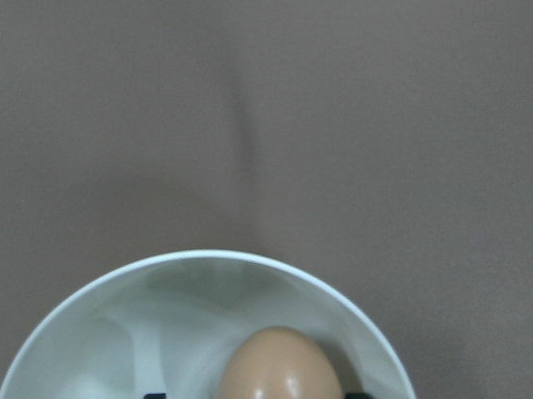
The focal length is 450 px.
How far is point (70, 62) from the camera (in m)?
0.17
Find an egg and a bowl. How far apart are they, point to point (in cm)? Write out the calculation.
Egg: pixel (278, 364), depth ≈ 13.9 cm
Bowl: pixel (158, 326), depth ≈ 16.3 cm
Gap in the image plane ≈ 4.1 cm
Depth gap = 16.3 − 13.9 = 2.4 cm
Distance = √(gap in the image plane² + depth gap²) = √(4.1² + 2.4²) = 4.8 cm
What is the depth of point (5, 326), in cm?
17.0
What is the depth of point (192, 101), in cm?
16.8
